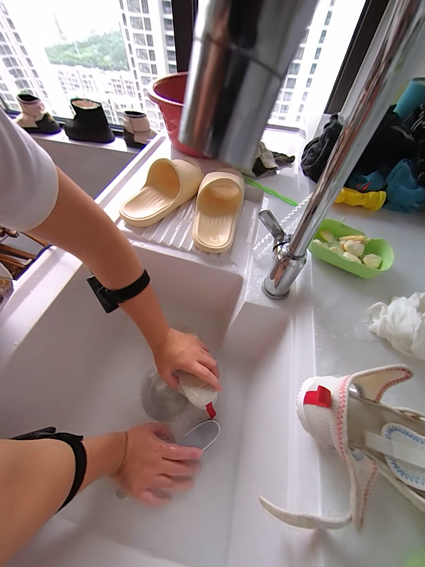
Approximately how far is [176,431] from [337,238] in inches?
17.88

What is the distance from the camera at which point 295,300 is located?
34.0 cm

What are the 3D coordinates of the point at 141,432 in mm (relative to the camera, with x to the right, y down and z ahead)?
(-131, 274, 378)

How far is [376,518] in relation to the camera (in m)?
0.176

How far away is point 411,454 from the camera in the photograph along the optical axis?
174mm

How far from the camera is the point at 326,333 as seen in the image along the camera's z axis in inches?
10.58

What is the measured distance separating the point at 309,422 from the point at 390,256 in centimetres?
28.0

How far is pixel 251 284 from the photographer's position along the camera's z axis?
36.3cm

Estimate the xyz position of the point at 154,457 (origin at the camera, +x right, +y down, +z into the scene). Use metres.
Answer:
(-0.099, 0.296, 0.351)

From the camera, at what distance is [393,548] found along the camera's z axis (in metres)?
0.168

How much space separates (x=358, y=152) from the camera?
0.172 meters

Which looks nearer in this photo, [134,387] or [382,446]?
[382,446]

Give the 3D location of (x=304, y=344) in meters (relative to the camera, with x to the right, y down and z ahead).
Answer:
(0.126, 0.083, 0.282)

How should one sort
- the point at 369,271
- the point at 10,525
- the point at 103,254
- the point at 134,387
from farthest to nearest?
the point at 134,387
the point at 369,271
the point at 103,254
the point at 10,525

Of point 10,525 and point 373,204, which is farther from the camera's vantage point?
point 373,204

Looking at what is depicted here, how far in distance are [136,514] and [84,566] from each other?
0.282 ft

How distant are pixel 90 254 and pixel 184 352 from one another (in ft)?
0.755

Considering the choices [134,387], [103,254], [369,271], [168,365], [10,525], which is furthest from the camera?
[134,387]

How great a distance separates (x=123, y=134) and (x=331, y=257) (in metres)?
1.151

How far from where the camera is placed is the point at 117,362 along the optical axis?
462mm

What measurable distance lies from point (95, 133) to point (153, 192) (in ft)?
3.018

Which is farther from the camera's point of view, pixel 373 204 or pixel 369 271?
pixel 373 204

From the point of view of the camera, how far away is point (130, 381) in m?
0.450
